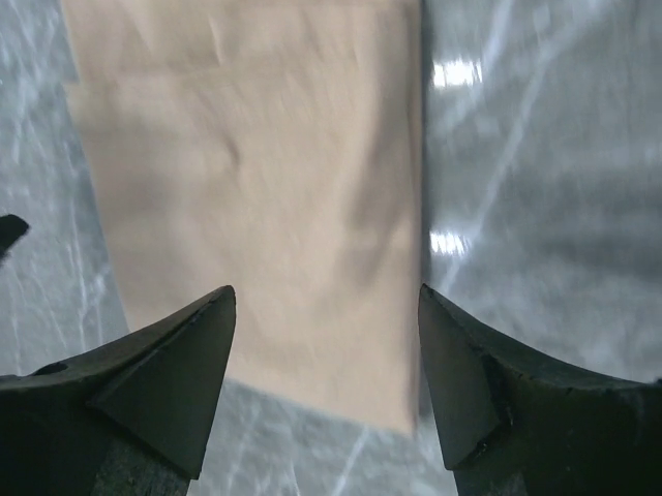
1. Is the spot at pixel 335,416 out past 10 cm from the camera? Return a boolean.
True
2. ok so the spot at pixel 132,37 and the spot at pixel 222,341, which one is further away from the camera in this shot
Tell me briefly.
The spot at pixel 132,37.
3. is the spot at pixel 23,182 nearer to camera compared to the spot at pixel 490,252
Return a boolean.
False
4. What's the 3D distance the spot at pixel 222,341 to the spot at pixel 418,68? Tell me briefly.
Around 13.2 cm, point to point.
